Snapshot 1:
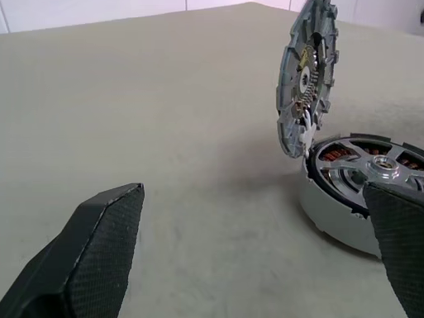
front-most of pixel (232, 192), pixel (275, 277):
Pixel (275, 277).
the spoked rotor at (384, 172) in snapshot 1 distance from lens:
16 cm.
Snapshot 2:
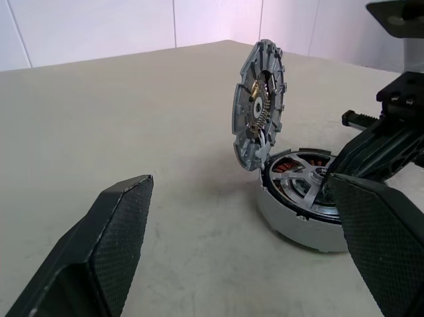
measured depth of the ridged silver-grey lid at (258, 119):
16 cm.
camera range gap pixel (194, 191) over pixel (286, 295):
7 cm.
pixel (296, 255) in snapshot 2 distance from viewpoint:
15 cm.
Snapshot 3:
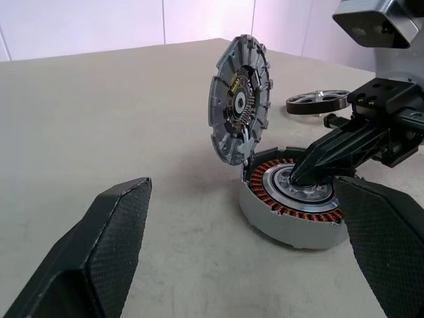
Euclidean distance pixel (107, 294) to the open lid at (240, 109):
13 cm.
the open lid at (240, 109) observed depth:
16 cm.
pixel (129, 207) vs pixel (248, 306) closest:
Pixel (129, 207).
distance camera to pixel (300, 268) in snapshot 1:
15 cm.
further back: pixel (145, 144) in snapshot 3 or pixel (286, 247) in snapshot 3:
Pixel (145, 144) in snapshot 3.
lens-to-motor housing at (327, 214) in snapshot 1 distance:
15 cm.
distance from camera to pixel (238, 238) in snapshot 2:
16 cm.
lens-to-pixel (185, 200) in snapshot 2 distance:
19 cm.
